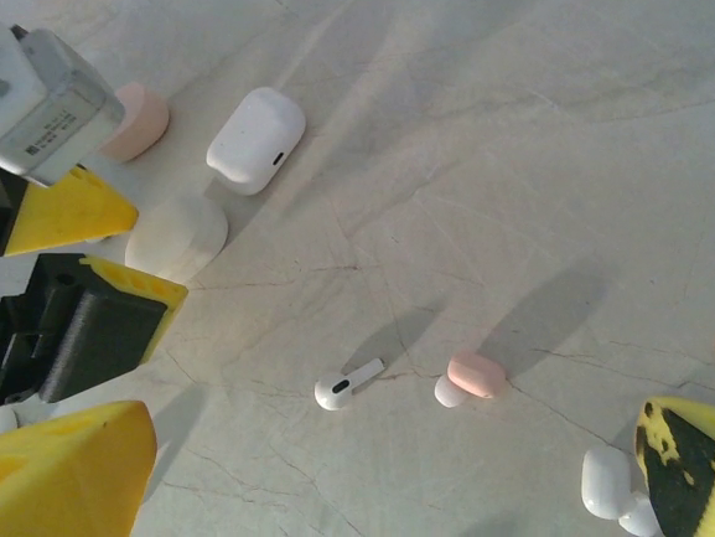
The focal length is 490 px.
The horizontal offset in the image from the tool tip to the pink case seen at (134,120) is 16.4 centimeters to the left.
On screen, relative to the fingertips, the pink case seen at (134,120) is higher.
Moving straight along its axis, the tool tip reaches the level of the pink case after 24.5 centimeters.
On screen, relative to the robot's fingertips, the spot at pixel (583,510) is lower.
